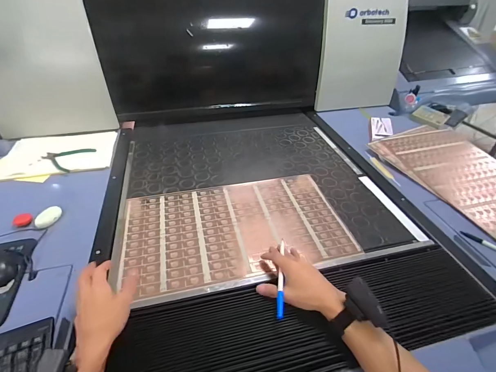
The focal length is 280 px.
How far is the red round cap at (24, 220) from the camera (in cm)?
69.5
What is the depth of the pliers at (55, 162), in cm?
86.9
